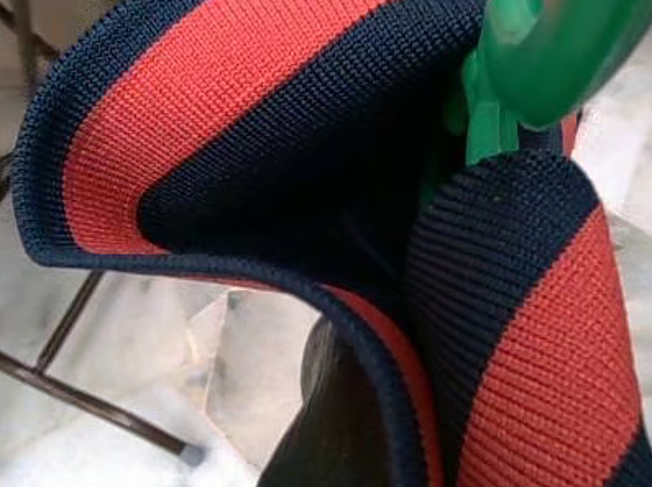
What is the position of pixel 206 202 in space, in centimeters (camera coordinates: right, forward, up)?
(-1.3, 7.8, 0.5)

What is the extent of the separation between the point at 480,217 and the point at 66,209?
4.5cm

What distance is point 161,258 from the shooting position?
0.077m

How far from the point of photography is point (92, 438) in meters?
0.888

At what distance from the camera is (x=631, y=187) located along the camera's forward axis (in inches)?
37.17

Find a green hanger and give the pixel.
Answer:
[590, 4]

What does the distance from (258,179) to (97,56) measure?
0.066ft

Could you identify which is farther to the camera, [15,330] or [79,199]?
[15,330]

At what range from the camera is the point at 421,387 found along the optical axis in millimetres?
60

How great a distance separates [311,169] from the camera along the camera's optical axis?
79 millimetres

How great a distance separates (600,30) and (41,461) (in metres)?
0.958

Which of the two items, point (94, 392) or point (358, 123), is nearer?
point (358, 123)

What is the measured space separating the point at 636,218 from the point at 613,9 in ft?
3.107

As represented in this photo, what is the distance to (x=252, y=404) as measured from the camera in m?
0.865

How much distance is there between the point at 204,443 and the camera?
847 millimetres

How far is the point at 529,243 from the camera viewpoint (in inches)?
2.19

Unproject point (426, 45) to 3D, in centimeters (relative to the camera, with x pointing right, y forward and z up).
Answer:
(1.1, 7.1, 2.1)

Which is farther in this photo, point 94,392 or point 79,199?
point 94,392
